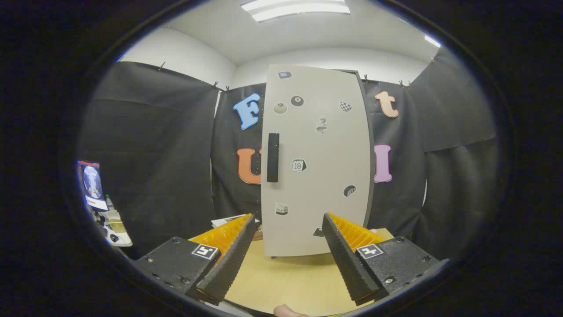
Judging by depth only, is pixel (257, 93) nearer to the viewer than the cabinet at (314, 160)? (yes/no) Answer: No
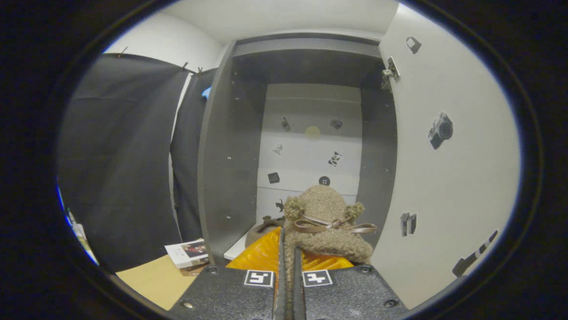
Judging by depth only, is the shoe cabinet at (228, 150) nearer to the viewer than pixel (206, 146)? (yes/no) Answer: No
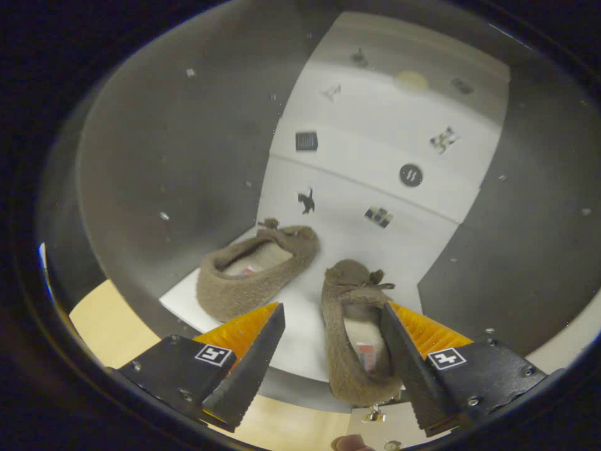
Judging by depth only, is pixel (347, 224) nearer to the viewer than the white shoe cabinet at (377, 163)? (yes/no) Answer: No
